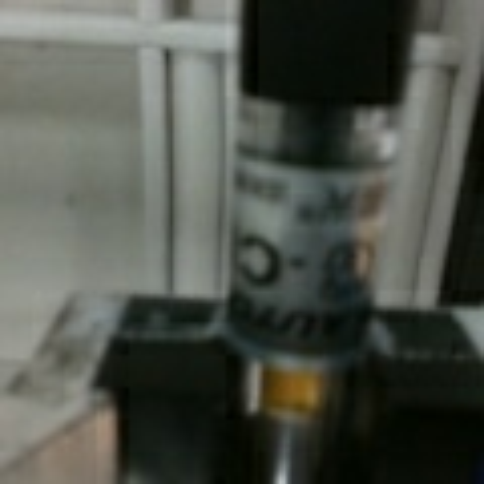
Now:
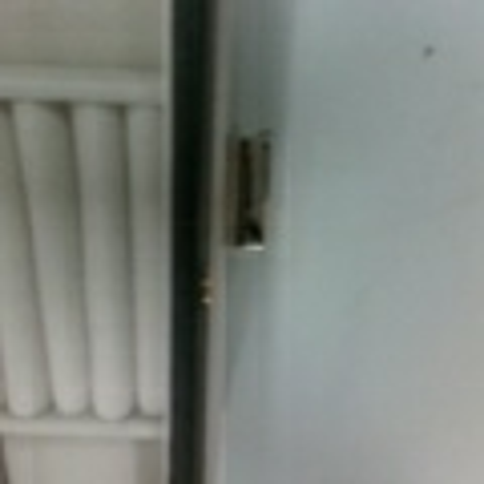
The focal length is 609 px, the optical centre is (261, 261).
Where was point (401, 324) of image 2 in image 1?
out of view
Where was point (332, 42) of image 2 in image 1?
out of view
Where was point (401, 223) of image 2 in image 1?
out of view
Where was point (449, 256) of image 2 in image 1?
out of view
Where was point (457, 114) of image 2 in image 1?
out of view
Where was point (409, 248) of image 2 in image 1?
out of view
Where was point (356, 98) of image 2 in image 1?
out of view
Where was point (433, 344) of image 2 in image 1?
out of view
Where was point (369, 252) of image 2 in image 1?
out of view
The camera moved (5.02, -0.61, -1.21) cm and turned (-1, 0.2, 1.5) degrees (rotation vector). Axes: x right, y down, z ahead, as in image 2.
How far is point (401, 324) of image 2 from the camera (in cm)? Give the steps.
Match in image 1: out of view, so can't triangulate
Depth ≈ 25.3 cm
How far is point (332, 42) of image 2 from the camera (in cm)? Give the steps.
Match in image 1: out of view, so can't triangulate
Depth ≈ 20.6 cm
